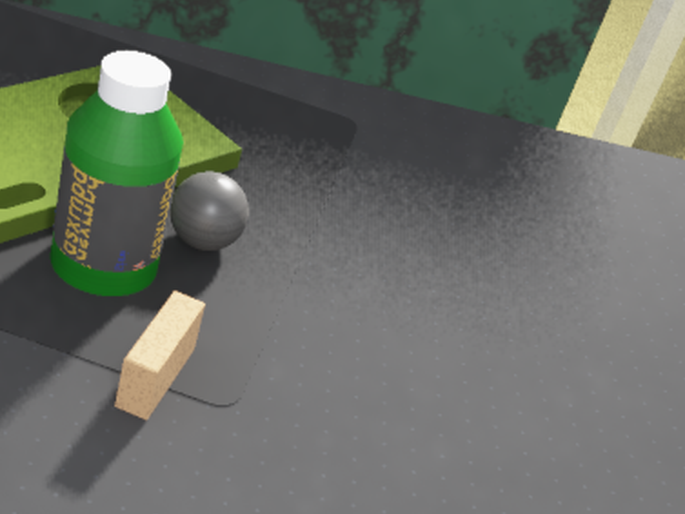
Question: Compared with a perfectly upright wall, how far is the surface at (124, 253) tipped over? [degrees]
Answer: About 0 deg

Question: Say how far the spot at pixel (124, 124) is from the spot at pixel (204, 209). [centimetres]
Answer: About 7.9 cm

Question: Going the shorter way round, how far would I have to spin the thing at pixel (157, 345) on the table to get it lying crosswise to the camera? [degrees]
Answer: About 73 deg

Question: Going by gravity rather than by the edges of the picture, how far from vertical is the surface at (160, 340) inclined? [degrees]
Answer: About 90 deg

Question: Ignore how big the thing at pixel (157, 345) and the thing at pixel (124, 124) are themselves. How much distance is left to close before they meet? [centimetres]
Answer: About 3.3 cm

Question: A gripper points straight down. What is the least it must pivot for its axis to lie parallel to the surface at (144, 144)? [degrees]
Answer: About 32 deg

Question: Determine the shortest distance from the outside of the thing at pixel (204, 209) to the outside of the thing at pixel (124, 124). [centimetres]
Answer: About 1.0 cm

